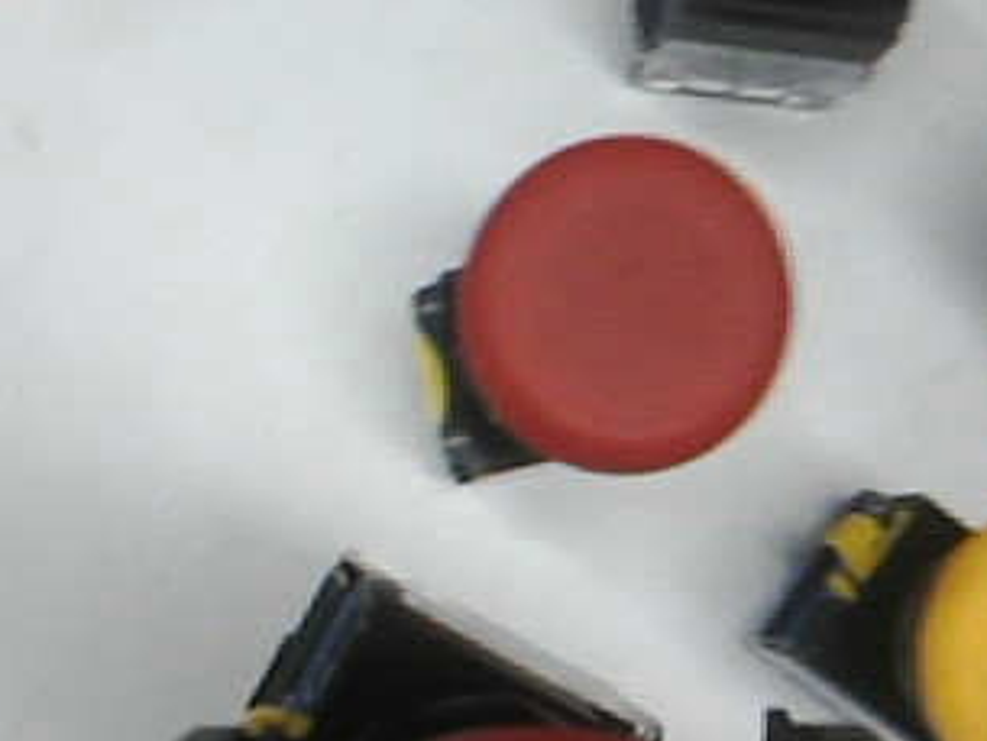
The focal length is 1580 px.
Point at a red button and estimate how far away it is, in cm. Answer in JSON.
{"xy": [626, 273], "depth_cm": 17.7}
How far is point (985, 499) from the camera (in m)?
0.260
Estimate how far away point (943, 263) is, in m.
0.260
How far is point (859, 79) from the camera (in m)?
0.242
